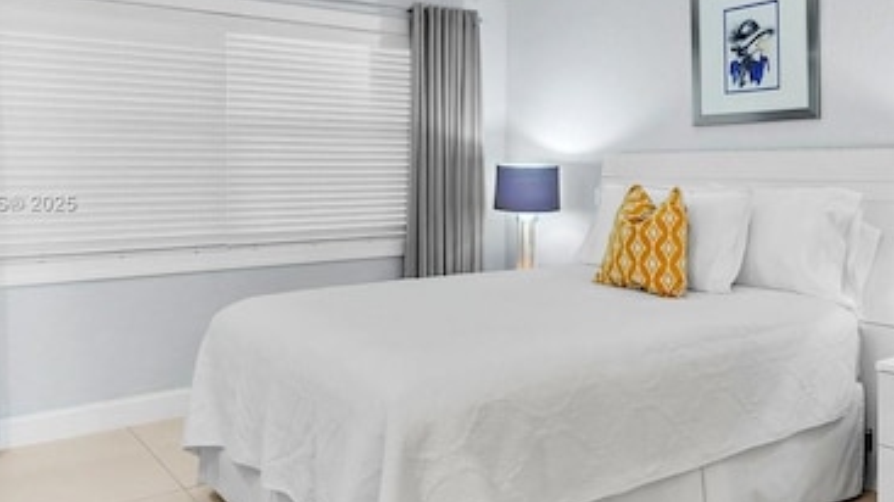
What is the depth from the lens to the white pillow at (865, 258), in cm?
331.1
